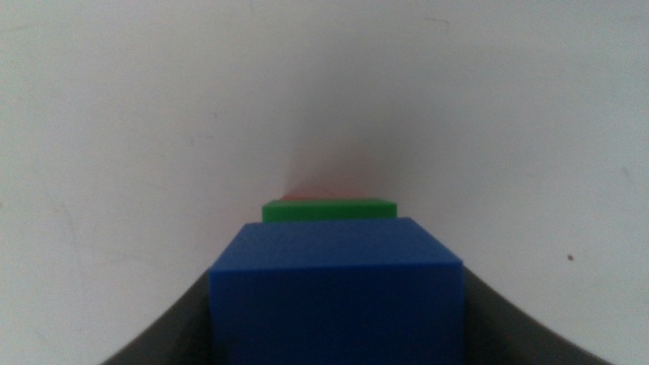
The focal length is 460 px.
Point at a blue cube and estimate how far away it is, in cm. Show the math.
Pixel: (337, 292)
Edge pixels: (209, 291), (463, 291)
Span in pixels = 463 - 209 = 254 px
True span ≈ 5.5 cm
Distance from the camera = focal length × true span / span in pixels = 460 × 5.5 / 254 = 10.0 cm
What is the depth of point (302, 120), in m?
0.270
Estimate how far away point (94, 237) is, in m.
0.263
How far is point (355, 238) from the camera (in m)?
0.147
